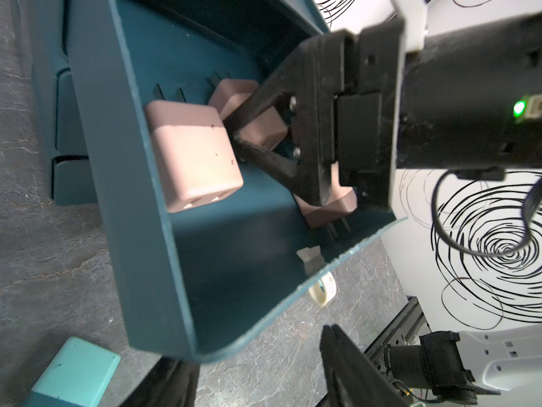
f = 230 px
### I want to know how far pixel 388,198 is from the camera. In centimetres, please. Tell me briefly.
Looks like 9.7 cm.

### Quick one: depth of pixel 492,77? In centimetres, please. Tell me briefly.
Approximately 8.8 cm.

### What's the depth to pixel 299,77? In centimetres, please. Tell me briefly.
I'd estimate 9.7 cm.

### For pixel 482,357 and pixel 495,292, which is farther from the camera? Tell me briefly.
Pixel 495,292 is farther.

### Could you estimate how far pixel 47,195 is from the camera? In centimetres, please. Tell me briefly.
The camera is 20.0 cm from pixel 47,195.

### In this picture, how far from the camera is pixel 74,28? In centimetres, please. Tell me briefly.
It's roughly 9.0 cm from the lens.

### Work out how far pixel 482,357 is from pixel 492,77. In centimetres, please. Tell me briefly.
Close to 41.2 cm.

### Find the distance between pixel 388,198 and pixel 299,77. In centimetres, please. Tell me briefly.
Just about 6.0 cm.

